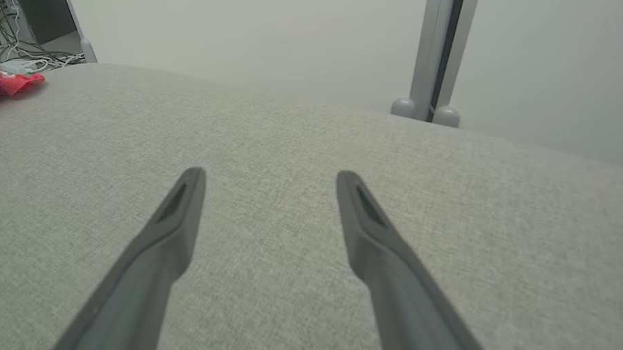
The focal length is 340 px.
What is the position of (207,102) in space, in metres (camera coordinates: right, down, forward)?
(-0.106, -0.074, 0.330)

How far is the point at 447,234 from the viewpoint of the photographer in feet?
0.617

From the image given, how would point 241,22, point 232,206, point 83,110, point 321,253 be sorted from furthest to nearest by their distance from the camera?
point 241,22
point 83,110
point 232,206
point 321,253

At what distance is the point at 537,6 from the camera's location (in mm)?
442

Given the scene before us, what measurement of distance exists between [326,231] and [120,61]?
1000mm

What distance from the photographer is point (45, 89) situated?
0.370 metres

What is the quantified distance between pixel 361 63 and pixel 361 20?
7.3 cm

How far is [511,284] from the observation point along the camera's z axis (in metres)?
0.165

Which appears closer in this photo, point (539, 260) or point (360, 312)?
point (360, 312)

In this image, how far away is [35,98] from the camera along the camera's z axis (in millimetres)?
343

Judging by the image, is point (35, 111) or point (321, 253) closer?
point (321, 253)

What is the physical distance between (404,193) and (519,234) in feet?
0.205

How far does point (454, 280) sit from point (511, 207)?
0.074m

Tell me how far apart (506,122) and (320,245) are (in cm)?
48.5

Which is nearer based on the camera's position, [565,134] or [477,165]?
[477,165]

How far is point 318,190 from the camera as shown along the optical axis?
0.215 m

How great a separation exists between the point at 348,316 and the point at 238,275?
54 mm

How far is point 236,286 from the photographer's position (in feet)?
0.519

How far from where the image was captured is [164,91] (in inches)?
14.08

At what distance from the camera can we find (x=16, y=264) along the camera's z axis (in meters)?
0.164

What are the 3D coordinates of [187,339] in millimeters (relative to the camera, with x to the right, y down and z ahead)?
(-52, 69, 138)

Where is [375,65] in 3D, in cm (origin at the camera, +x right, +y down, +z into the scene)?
(10.9, -19.0, 58.5)

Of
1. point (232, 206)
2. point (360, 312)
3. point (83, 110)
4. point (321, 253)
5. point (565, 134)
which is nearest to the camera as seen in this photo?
point (360, 312)
